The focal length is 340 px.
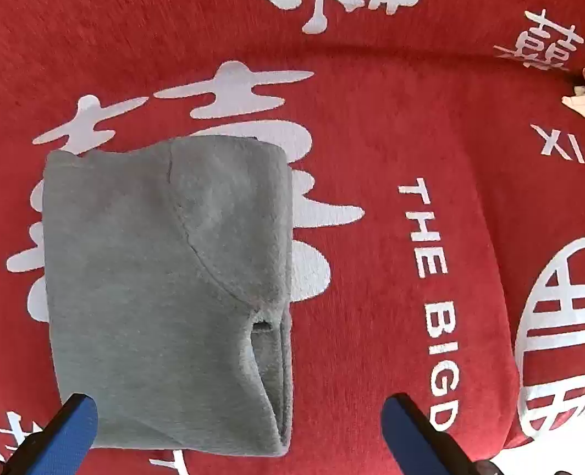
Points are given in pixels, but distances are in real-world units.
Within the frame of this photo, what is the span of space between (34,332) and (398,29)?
540mm

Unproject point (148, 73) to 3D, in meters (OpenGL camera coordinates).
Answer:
(-0.160, 0.205, -0.347)

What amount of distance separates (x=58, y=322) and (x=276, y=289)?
0.188 metres

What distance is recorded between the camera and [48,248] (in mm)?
246

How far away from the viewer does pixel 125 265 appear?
0.802ft

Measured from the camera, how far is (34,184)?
1.084ft

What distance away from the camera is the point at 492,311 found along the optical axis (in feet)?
0.980

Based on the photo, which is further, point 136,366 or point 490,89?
point 490,89

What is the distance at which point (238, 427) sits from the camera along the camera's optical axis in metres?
0.211

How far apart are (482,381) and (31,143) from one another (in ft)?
2.016

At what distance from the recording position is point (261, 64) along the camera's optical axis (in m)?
0.369

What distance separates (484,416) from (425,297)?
0.484 feet

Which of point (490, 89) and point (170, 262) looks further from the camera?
point (490, 89)

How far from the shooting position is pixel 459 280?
0.301m

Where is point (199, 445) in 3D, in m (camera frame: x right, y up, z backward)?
(-0.066, -0.154, -0.210)

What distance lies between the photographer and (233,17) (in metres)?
0.300

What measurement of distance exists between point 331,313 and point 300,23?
1.005 feet

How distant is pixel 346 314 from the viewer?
283mm

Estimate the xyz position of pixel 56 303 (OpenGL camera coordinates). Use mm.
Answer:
(-199, -50, -233)

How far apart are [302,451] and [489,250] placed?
0.276m

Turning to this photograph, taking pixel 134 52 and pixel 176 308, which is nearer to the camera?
pixel 176 308
